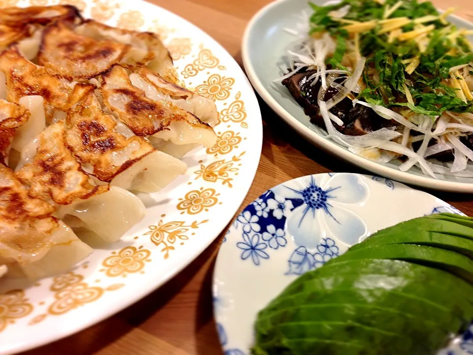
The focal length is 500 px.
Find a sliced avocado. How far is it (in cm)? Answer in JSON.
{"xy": [370, 297], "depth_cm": 23.2}
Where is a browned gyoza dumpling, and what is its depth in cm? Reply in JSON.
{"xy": [75, 188], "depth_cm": 25.9}
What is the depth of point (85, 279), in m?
0.244
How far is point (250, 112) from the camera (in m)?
0.328
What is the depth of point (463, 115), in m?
0.380
